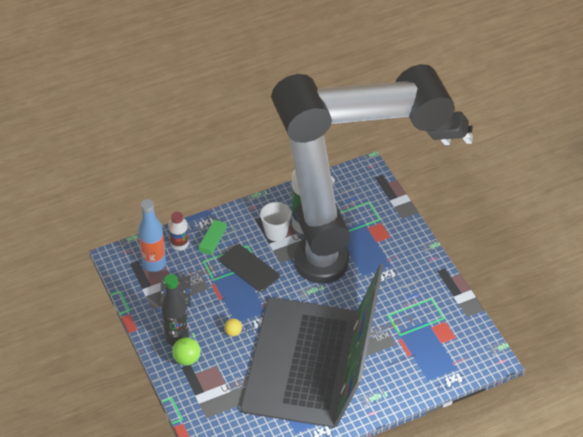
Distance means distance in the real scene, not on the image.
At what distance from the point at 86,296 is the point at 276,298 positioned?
4.033ft

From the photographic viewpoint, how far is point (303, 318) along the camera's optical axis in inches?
144.60

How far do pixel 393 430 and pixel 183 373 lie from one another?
1065 mm

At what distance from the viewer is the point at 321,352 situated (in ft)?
11.835

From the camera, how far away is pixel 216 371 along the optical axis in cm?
358.8

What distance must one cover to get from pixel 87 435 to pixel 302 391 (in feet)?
3.704

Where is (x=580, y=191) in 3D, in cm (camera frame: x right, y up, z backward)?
(98.0, 9.0, -505.1)

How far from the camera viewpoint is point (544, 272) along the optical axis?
190.13 inches

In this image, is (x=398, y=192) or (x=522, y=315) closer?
(x=398, y=192)

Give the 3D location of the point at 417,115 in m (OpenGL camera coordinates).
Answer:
(0.287, 0.235, -3.397)

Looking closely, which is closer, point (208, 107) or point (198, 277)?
point (198, 277)

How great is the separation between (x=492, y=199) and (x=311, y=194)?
1.634m

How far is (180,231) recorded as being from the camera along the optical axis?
12.374 ft

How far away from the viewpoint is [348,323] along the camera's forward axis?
3.665m

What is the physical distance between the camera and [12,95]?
17.550 ft

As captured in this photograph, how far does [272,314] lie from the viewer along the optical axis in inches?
145.00

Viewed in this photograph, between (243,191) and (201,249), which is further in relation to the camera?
(243,191)
